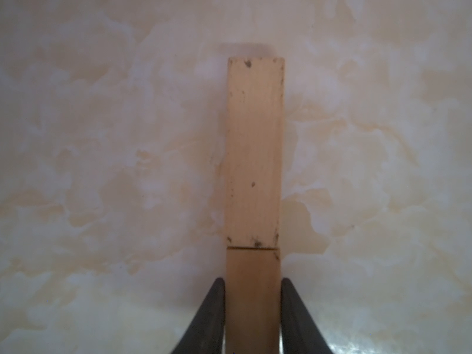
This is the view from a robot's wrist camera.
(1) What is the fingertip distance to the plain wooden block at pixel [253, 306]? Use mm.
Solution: 16 millimeters.
